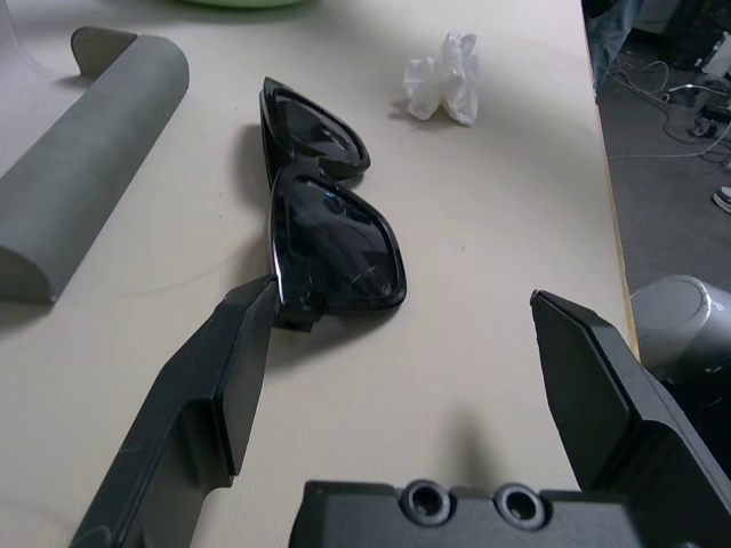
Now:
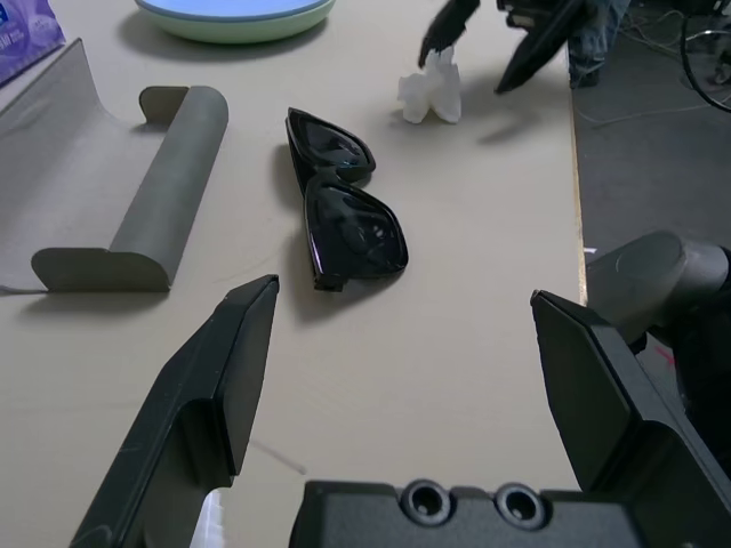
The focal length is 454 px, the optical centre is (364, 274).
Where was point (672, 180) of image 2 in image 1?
[651, 224]
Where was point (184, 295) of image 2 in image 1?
[76, 313]
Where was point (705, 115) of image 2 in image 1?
[684, 164]
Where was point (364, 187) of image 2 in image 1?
[354, 188]
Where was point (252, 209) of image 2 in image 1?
[201, 200]
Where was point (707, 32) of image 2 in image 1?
[688, 86]
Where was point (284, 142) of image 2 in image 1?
[256, 121]
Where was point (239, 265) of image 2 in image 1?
[168, 276]
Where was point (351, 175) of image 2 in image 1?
[338, 170]
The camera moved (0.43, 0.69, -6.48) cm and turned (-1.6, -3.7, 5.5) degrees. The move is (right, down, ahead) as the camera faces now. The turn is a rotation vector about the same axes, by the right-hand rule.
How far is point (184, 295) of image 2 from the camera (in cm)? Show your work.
Same point in image 1: (76, 313)
Lens distortion: small
Without the rotation = (76, 313) rotated by (1.6, 3.7, -5.5) degrees = (120, 324)
Shift in x = 120 - 184 = -64 px
Pixels from centre = 120 - 364 = -244 px
Depth = (focal length * move right - pixels from centre * move ahead) / shift = (454 * 0.43 - (-244) * (-6.48)) / (-64) = (195.22 - 1581.12) / (-64) = -1385.9 / (-64) = 21.7 cm
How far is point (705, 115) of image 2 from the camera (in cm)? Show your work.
Same point in image 1: (684, 164)
Lens distortion: small
Without the rotation = (684, 164) rotated by (1.6, 3.7, -5.5) degrees = (719, 111)
Shift in x = 719 - 705 = 14 px
Pixels from centre = 719 - 364 = 355 px
Depth = (focal length * move right - pixels from centre * move ahead) / shift = (454 * 0.43 - 355 * (-6.48)) / 14 = (195.22 - (-2300.4)) / 14 = 2495.62 / 14 = 178.3 cm
